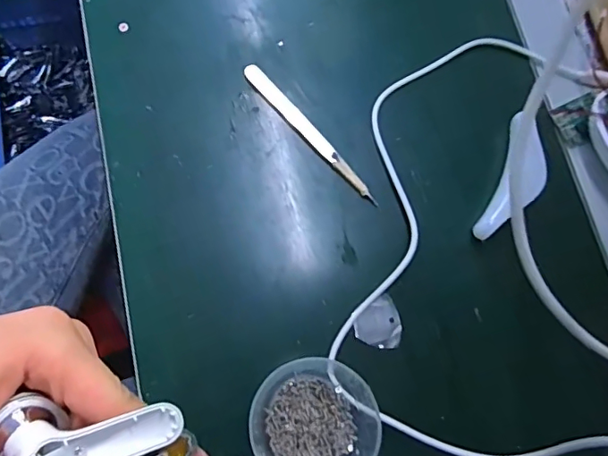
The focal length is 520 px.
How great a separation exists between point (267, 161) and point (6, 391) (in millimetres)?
203

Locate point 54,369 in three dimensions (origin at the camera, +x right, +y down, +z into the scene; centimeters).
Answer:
(-9.8, 5.6, 19.7)

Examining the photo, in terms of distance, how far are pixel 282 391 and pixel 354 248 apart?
0.098m

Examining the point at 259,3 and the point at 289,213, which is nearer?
the point at 289,213

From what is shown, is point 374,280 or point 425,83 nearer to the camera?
point 374,280

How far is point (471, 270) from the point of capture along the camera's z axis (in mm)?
336

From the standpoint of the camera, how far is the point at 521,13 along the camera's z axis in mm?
384

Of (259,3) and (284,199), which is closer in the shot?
(284,199)

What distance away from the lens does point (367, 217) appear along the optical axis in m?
0.333

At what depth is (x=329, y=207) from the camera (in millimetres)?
334

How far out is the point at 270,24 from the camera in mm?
366

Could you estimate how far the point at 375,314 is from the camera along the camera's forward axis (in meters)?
0.318

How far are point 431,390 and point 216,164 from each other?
195mm

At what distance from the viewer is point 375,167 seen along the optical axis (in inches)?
13.62

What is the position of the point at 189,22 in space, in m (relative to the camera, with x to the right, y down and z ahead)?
(-0.081, -0.145, 0.360)

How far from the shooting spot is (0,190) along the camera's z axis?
1.634ft

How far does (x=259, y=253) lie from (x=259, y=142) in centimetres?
7.4

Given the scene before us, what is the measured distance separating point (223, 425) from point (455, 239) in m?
0.186

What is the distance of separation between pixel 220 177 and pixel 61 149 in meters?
0.311

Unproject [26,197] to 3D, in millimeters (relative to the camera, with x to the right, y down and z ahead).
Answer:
(-281, -31, 506)

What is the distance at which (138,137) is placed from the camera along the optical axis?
33.6 cm
